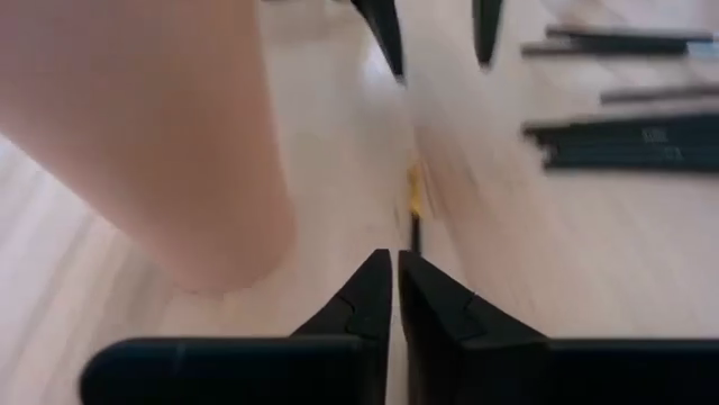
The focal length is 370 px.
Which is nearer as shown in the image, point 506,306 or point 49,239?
point 506,306

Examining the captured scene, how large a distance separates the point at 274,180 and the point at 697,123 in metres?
0.22

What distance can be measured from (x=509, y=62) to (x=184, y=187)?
22.6 cm

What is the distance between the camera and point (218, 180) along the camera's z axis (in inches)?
4.03

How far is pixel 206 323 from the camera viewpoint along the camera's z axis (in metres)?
0.13

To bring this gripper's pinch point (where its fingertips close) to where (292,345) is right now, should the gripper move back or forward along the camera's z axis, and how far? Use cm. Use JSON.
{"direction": "back", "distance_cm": 7.4}

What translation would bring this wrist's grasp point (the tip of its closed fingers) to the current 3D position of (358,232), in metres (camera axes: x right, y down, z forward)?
(-0.012, -0.008, 0.047)

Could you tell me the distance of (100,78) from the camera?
0.225 ft

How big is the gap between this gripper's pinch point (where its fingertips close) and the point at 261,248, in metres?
0.05

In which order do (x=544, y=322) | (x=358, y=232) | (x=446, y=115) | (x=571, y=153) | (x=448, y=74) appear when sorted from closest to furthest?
(x=544, y=322) < (x=358, y=232) < (x=571, y=153) < (x=446, y=115) < (x=448, y=74)

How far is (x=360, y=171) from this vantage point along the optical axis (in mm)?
181

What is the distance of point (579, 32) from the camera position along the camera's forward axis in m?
0.26

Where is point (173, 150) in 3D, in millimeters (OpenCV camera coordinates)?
(-46, -13, 88)

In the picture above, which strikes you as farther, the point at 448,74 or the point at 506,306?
the point at 448,74

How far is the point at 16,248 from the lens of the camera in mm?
158

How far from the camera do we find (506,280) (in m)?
0.14

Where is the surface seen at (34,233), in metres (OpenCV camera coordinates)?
(-0.149, 0.013, 0.163)

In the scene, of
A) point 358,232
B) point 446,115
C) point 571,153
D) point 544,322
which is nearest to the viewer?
point 544,322

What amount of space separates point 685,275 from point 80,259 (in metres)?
0.24

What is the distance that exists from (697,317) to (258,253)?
6.26 inches

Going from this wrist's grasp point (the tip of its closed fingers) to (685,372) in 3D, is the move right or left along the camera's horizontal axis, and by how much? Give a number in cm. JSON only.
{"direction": "right", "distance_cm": 2.1}

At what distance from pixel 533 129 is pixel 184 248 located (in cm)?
17.8

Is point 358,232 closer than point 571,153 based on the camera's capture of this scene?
Yes

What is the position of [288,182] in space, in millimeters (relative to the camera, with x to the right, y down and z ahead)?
(-36, -11, 178)

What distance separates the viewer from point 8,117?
0.07 m

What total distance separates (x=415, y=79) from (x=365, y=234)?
12.5 cm

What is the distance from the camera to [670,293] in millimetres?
134
